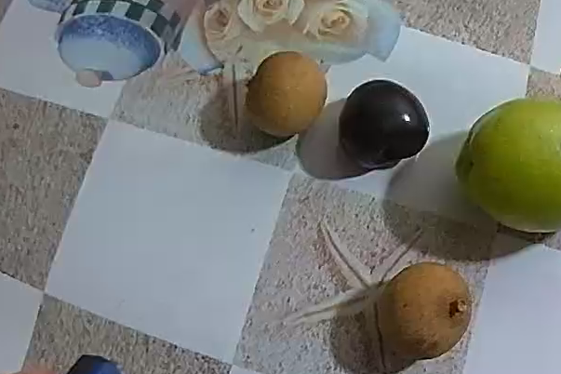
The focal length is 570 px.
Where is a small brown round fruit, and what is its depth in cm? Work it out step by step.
Position in the image: (287, 89)
Edge pixels: (263, 131), (307, 58)
Span in the image = sqrt((307 - 263)^2 + (131 - 58)^2) = 85 px
Physical span ≈ 2.5 cm
Depth = focal length * physical span / span in the image = 570 * 2.5 / 85 = 16.8 cm
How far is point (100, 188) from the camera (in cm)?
17.4
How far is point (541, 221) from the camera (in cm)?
15.5
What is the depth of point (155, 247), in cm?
17.0
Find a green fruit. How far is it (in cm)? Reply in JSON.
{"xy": [540, 165], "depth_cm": 14.7}
